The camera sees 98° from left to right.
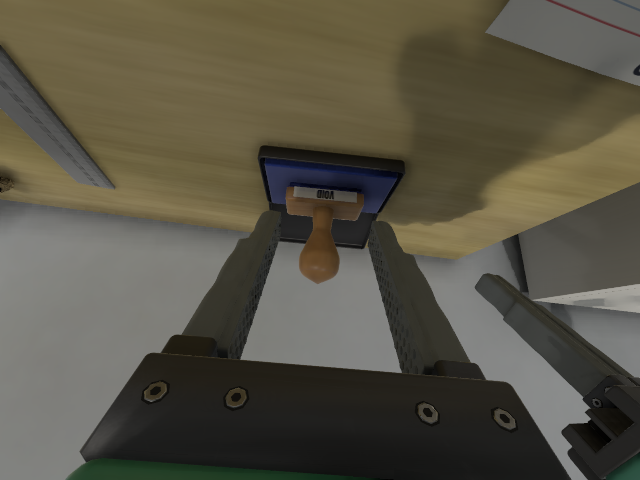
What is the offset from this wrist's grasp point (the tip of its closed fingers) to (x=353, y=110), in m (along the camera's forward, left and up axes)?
(0.000, -0.017, 0.071)

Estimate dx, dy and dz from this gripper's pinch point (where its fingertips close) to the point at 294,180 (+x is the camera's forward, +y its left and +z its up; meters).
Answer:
(0.053, 0.024, 0.040)

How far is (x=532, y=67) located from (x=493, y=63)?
1.9 cm

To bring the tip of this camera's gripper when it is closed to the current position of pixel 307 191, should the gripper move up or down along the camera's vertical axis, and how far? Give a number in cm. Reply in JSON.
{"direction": "up", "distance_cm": 3.1}

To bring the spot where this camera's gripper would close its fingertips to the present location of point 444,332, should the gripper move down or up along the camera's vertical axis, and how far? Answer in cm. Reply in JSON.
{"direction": "down", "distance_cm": 3.6}

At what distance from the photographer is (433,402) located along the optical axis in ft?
0.184

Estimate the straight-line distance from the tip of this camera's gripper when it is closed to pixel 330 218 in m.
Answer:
0.055

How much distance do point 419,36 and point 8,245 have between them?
465mm

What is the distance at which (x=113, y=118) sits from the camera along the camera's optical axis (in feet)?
0.626

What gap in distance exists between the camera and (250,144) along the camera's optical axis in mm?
205

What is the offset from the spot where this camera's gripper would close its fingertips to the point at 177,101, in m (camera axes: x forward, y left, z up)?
(0.004, 0.092, 0.079)

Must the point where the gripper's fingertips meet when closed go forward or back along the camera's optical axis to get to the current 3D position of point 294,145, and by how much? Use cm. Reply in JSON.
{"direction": "forward", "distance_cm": 3.4}

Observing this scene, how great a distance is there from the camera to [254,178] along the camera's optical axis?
0.249m

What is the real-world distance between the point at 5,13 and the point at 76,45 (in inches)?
1.04

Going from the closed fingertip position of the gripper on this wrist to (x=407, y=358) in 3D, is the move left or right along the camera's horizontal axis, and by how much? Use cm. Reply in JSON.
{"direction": "right", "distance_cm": 2.5}

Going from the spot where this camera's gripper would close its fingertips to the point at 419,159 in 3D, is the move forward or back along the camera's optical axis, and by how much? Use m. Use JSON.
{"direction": "forward", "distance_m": 0.038}

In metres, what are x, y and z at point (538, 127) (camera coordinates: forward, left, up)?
(0.170, -0.133, 0.069)

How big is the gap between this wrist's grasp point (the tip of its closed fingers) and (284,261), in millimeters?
216

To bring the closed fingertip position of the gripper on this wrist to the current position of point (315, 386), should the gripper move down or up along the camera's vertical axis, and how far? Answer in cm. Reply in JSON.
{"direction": "down", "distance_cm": 3.7}

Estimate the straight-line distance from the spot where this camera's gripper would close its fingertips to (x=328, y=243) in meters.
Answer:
0.041
